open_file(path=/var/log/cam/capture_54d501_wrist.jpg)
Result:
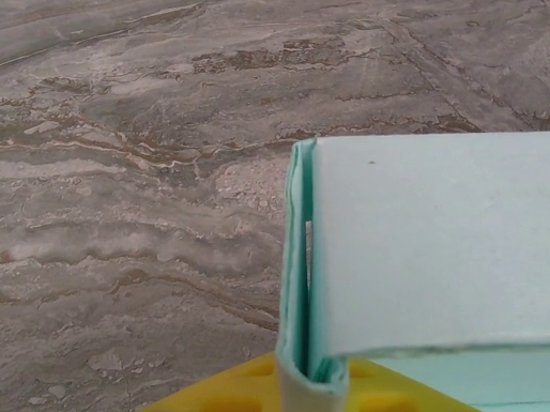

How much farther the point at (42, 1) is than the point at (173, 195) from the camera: 6 in.
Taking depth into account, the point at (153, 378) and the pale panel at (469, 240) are 5 in apart.
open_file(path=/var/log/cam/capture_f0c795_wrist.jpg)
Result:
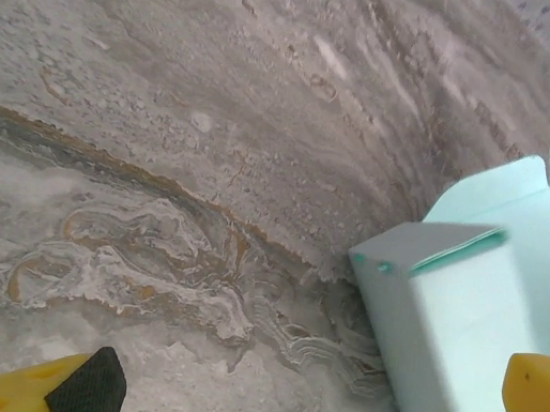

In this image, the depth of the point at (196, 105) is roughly 8 in.
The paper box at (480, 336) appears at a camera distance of 6 in.
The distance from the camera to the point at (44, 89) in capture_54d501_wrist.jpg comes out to 10 in.
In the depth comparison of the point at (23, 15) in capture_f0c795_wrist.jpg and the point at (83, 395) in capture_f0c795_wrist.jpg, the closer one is the point at (83, 395) in capture_f0c795_wrist.jpg.
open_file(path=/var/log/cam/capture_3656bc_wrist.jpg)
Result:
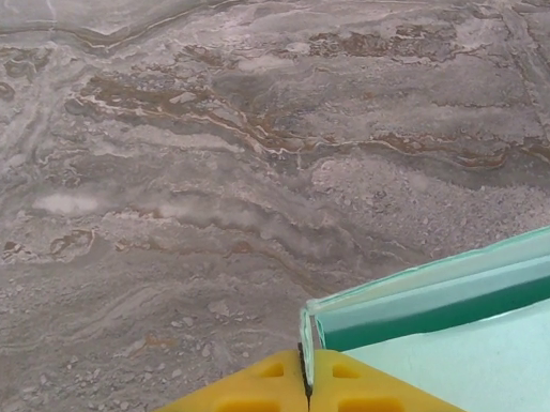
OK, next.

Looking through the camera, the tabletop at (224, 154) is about 10 in away.
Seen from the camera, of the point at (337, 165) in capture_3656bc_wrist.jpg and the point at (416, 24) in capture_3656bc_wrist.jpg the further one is the point at (416, 24) in capture_3656bc_wrist.jpg.
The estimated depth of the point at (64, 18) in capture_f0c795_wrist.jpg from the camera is 7 in.
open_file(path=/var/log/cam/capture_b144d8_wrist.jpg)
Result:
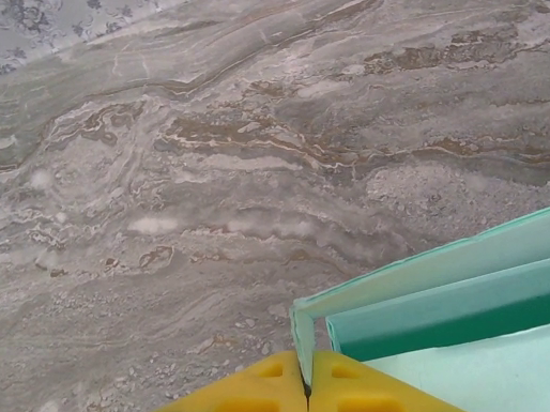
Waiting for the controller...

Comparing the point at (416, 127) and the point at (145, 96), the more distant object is the point at (145, 96).
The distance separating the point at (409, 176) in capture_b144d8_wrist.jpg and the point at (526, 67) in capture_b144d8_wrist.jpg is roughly 5 in.
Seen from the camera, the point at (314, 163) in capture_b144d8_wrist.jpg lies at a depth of 11 in.
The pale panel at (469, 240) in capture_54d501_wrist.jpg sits 2 in from the camera.
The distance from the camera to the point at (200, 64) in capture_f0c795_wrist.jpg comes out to 8 in.
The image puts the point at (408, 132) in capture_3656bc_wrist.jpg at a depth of 11 in.
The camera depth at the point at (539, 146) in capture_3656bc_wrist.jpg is 11 in.
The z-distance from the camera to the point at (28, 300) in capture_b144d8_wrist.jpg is 10 in.
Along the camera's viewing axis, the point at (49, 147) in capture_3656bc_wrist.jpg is 10 in out.
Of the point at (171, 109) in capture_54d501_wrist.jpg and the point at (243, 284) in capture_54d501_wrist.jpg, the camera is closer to the point at (243, 284) in capture_54d501_wrist.jpg.
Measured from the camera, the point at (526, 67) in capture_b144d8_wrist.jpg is 11 in away.
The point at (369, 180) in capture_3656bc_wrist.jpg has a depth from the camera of 10 in.
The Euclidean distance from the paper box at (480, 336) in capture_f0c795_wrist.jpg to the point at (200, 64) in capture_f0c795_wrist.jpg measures 7 in.
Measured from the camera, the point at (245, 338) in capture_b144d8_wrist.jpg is 8 in away.
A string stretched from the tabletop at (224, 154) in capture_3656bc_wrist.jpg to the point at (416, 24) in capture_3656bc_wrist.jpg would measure 8 in.
